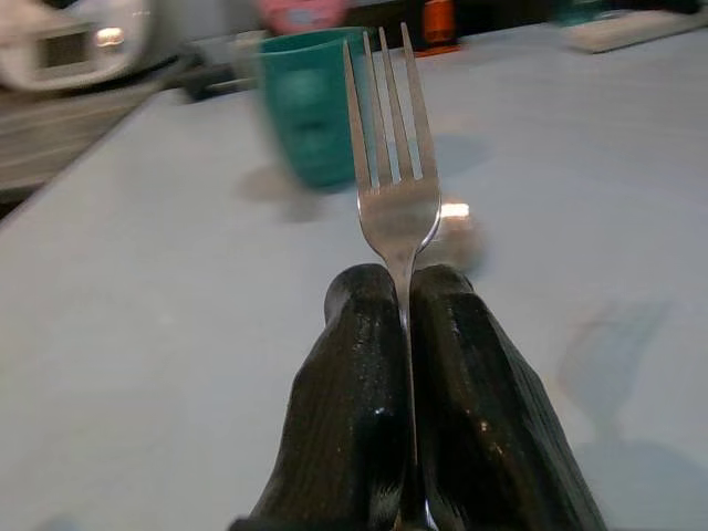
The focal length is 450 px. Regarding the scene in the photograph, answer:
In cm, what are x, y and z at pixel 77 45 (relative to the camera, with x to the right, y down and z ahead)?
(-48.3, -36.9, 77.4)

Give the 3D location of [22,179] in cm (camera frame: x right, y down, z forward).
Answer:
(-32.7, -7.7, 43.6)

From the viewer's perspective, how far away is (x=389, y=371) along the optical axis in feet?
0.21

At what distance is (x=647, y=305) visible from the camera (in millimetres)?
187

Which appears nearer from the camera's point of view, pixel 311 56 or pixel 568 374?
pixel 568 374

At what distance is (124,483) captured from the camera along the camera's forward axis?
0.508 feet

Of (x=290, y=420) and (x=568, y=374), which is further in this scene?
(x=568, y=374)

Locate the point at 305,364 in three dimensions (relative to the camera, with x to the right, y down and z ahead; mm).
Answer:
(-8, 17, 69)

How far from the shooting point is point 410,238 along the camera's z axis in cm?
11.0

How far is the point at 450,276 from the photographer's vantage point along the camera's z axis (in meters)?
0.09

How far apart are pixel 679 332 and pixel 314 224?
0.20 metres

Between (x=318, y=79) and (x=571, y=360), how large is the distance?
0.20 metres

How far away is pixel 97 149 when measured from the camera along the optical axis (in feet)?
1.61

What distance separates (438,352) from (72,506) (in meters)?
0.15

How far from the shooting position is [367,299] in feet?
0.26

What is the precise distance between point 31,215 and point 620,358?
0.42m

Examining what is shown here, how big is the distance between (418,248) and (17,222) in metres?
0.38

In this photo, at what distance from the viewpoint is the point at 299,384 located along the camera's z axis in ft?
0.22

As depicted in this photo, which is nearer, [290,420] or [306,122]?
[290,420]

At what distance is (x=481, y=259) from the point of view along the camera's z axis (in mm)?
225

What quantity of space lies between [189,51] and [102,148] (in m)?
0.62

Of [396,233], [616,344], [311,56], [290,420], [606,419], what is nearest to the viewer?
[290,420]

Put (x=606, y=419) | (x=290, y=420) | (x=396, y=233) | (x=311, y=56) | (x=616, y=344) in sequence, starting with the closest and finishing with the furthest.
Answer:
(x=290, y=420), (x=396, y=233), (x=606, y=419), (x=616, y=344), (x=311, y=56)
